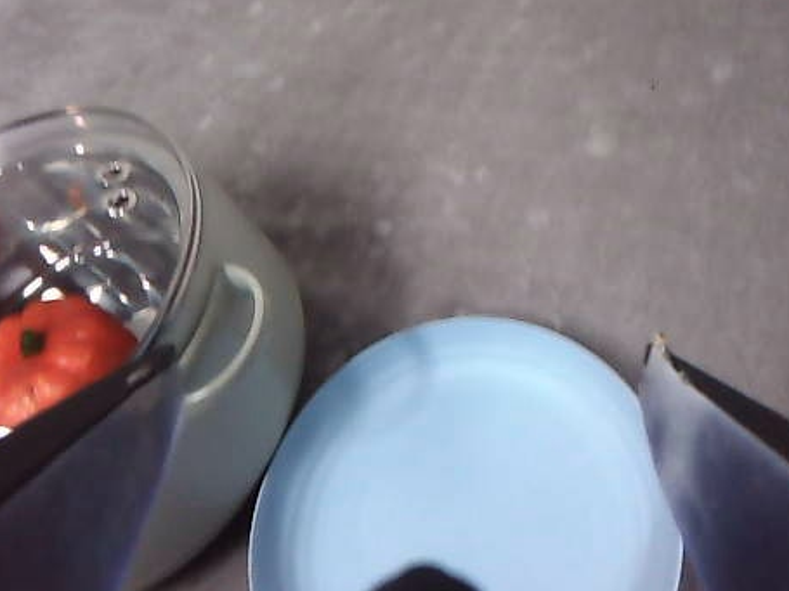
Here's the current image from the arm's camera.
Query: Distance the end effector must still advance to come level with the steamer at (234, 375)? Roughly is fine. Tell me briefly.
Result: 16 cm in the pointing direction.
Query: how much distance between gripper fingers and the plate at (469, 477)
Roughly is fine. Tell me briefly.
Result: 27 cm away.
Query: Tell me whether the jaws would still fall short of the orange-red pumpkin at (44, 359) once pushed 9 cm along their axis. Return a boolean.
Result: true
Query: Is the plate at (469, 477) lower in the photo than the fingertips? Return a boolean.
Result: True.
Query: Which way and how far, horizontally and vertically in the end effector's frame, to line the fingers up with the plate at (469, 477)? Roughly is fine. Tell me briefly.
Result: It's 3 cm to the right and 19 cm down.
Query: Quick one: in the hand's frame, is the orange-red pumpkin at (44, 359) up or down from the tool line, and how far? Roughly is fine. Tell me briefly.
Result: The gripper should go 13 cm down.
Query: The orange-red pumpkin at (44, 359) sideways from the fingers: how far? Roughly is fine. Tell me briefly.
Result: From here, 18 cm to the left.
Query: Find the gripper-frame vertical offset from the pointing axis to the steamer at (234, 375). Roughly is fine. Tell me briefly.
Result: Move the gripper 10 cm down.
